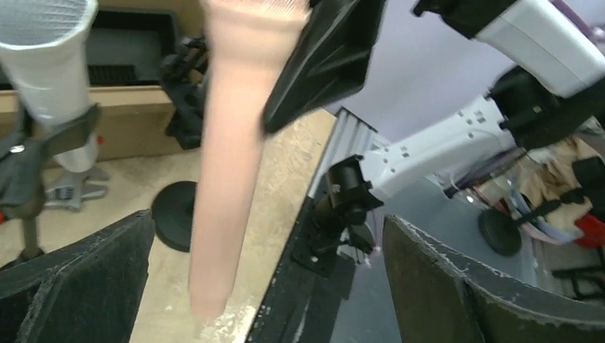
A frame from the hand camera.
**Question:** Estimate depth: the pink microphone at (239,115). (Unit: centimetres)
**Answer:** It's 19.5 cm away.

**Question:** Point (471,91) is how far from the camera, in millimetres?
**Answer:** 760 mm.

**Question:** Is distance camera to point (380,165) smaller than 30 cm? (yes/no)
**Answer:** no

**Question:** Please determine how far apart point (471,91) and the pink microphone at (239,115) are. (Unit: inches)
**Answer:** Roughly 26.6 in.

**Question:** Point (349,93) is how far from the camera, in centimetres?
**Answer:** The depth is 23.8 cm.

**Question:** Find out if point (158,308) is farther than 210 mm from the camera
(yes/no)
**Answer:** yes

